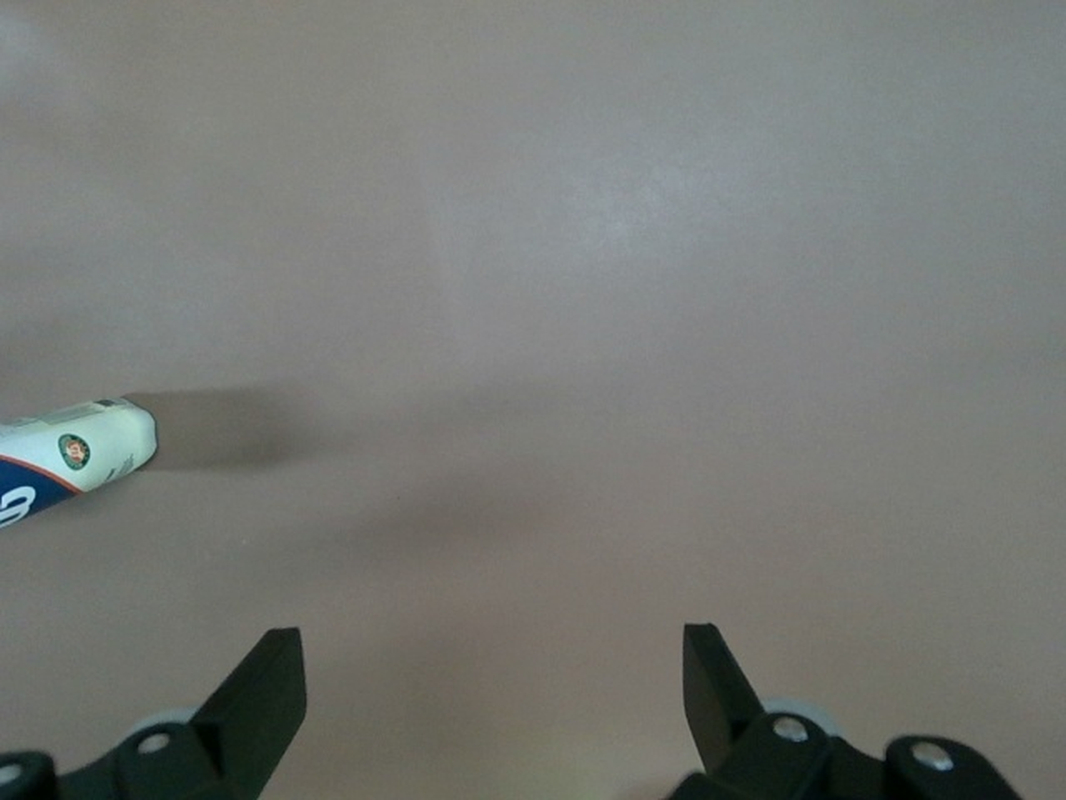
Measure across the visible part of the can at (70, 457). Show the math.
Actual size ≈ 6.7 cm
Opposite edges: (51, 413), (85, 491)
Apparent size = √((85 − 51)² + (491 − 413)²) = 85 px
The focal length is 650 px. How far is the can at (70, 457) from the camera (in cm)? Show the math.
Depth = focal length × actual size / apparent size = 650 × 6.7 / 85 = 51.2 cm
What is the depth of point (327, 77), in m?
0.559
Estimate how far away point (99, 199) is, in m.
0.576
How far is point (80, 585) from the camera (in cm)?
63.9
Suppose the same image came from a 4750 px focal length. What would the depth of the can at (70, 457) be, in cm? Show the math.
Depth = focal length × actual size / apparent size = 4750 × 6.7 / 85 = 374.4 cm
